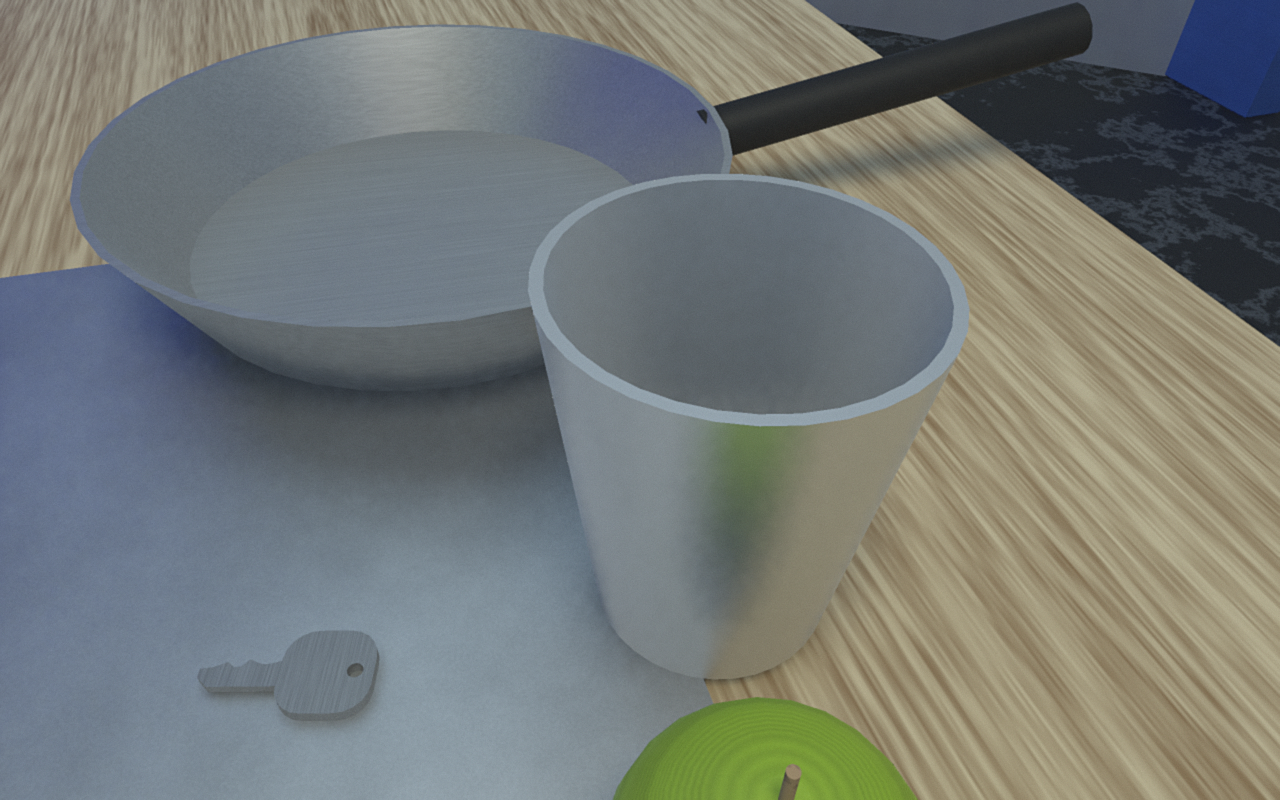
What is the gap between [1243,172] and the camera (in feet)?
6.31

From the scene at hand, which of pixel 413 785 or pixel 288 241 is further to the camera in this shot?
pixel 288 241

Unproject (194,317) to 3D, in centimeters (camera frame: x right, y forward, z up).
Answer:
(-13.8, 28.8, 2.6)

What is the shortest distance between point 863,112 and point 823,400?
197mm

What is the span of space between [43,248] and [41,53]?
0.731 ft

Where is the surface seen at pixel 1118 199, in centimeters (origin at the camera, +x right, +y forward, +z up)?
(93.9, 182.3, 39.3)

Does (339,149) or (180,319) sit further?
(339,149)

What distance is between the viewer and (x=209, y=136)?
1.296ft

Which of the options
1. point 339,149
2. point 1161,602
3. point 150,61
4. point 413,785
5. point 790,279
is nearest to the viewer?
point 413,785

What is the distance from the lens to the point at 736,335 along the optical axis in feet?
0.81

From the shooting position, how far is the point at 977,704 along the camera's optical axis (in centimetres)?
23.4

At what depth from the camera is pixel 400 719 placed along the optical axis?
0.734 feet

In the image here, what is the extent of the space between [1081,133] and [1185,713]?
6.885 ft

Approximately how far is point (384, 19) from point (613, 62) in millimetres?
229

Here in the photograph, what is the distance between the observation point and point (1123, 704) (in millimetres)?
235

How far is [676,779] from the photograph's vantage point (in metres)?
0.16

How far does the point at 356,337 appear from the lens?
272 millimetres
